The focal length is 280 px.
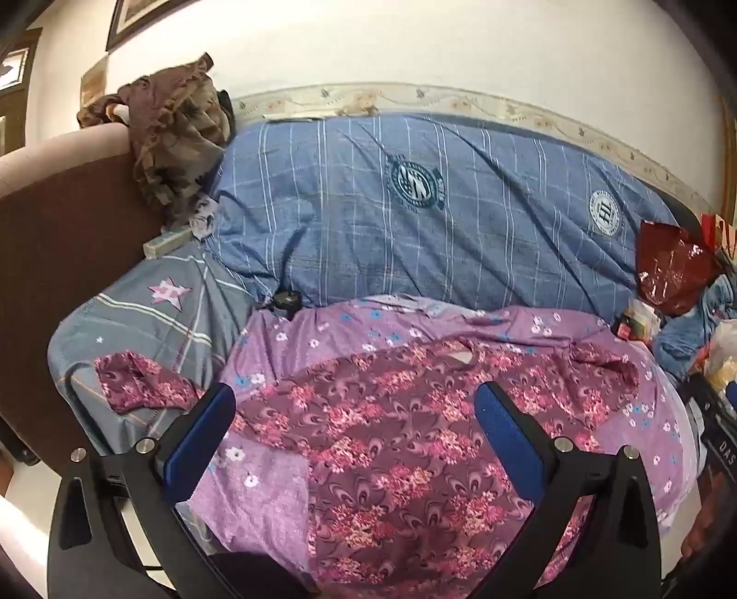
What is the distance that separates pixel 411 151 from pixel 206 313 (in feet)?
1.824

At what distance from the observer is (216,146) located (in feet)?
2.056

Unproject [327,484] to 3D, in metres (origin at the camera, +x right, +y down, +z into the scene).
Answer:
(-0.033, 0.227, 0.296)

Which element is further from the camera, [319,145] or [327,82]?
[327,82]

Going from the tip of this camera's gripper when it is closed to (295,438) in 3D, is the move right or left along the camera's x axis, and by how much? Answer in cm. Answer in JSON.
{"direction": "left", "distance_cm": 8.1}

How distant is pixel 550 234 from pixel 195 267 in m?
0.826

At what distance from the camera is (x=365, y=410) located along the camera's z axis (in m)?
0.381

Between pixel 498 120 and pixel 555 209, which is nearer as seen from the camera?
pixel 555 209

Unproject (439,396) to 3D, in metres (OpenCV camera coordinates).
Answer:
(0.129, 0.143, 0.398)

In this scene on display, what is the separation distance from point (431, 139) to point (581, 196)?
417mm

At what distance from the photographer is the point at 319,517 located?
26.2cm

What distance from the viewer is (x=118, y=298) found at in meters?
0.423

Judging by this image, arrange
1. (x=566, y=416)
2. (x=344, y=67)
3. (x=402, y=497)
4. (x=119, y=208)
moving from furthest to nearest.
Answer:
(x=344, y=67) → (x=119, y=208) → (x=566, y=416) → (x=402, y=497)

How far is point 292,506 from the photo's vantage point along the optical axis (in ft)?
0.894

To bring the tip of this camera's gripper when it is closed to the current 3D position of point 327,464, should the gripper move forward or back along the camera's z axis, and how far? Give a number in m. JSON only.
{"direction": "forward", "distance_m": 0.184}

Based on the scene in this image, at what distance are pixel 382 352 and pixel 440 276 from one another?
23.7 cm

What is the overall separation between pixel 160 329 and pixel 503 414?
20.67 inches

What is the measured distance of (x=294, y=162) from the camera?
1.991ft

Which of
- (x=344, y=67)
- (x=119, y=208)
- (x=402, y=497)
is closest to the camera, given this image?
(x=402, y=497)

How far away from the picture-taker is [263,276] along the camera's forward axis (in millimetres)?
648

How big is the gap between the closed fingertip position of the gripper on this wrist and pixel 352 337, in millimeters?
417

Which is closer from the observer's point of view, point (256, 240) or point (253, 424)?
point (253, 424)

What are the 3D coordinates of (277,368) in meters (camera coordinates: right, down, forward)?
(-0.131, 0.115, 0.465)

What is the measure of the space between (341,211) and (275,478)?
529mm

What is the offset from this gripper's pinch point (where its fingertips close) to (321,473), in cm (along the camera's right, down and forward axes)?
(-4.0, 18.2, 17.7)

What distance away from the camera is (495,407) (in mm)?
92

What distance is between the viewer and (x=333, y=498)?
282mm
